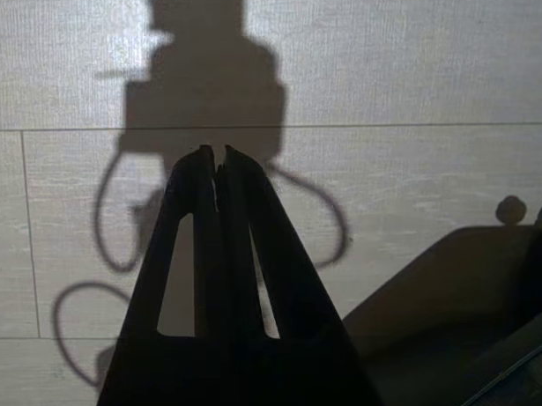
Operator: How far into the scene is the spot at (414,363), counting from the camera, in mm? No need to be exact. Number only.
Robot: 536
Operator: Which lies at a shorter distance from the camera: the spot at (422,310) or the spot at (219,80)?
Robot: spot at (219,80)
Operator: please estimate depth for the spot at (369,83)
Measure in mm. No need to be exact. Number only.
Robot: 487
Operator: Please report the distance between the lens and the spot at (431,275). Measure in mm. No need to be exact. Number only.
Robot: 547
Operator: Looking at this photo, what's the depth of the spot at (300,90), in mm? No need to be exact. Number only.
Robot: 479
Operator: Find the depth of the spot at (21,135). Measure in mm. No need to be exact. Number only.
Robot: 450
